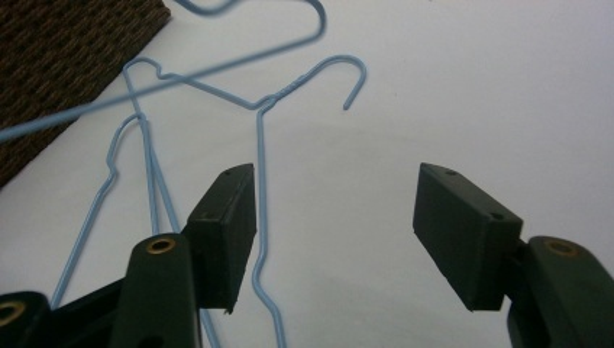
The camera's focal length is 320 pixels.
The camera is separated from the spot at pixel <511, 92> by 9 in.
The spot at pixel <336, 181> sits 9 in from the camera.
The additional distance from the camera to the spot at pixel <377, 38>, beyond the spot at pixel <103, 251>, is 2 in.
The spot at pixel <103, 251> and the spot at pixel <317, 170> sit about 7 in from each other.
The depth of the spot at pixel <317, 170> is 9 in.
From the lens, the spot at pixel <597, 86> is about 8 in away.
